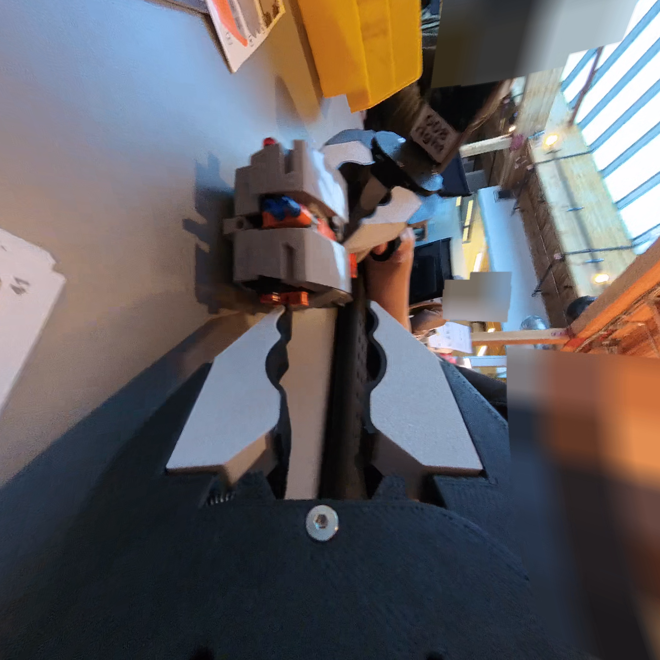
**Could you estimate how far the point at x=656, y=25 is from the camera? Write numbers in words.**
Three hundred ninety centimetres

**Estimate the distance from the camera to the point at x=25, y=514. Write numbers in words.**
Seven centimetres

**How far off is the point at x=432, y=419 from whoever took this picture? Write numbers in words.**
Seven centimetres

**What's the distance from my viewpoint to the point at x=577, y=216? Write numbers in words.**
Four hundred sixty-three centimetres

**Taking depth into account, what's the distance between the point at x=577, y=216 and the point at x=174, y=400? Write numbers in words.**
Six hundred forty-seven centimetres

